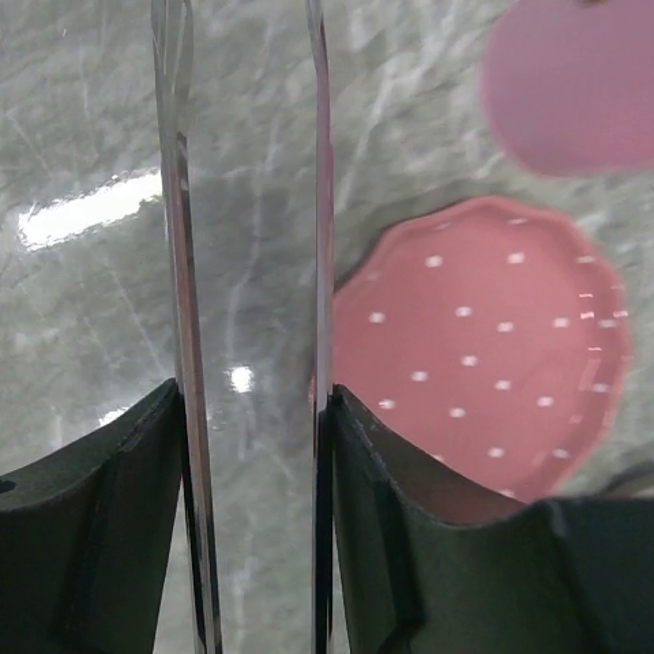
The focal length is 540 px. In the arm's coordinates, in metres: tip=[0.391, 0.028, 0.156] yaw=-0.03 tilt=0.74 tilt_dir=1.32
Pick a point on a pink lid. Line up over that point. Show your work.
Pink lid: at (597, 87)
Going straight down, the gripper lands at: (218, 320)
Offset right in the picture ≈ 0.153 m
Offset up in the picture ≈ 0.108 m
Picture right, in the arm's axes = (cos(yaw), sin(yaw)) = (cos(-0.03), sin(-0.03)) = (1.000, -0.030)
Picture up, in the arm's axes = (-sin(yaw), cos(yaw)) = (0.030, 1.000)
Move = offset right * picture right + offset up * picture up = 0.153 * (1.000, -0.030) + 0.108 * (0.030, 1.000) = (0.156, 0.103) m
New position = tip + move = (0.391, 0.028) + (0.156, 0.103) = (0.547, 0.131) m
Distance to move = sqrt(0.156^2 + 0.103^2) = 0.187 m
Lined up before moving (within 0.02 m)? 0.187 >= 0.02, so no
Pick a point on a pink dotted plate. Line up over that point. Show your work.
Pink dotted plate: at (481, 330)
Going straight down, the gripper lands at: (218, 320)
Offset right in the picture ≈ 0.152 m
Offset up in the picture ≈ -0.007 m
Picture right, in the arm's axes = (cos(yaw), sin(yaw)) = (cos(-0.03), sin(-0.03)) = (1.000, -0.030)
Picture up, in the arm's axes = (-sin(yaw), cos(yaw)) = (0.030, 1.000)
Move = offset right * picture right + offset up * picture up = 0.152 * (1.000, -0.030) + (-0.007) * (0.030, 1.000) = (0.152, -0.012) m
New position = tip + move = (0.391, 0.028) + (0.152, -0.012) = (0.543, 0.016) m
Distance to move = sqrt(0.152^2 + (-0.012)^2) = 0.152 m
Lined up before moving (within 0.02 m)? 0.152 >= 0.02, so no
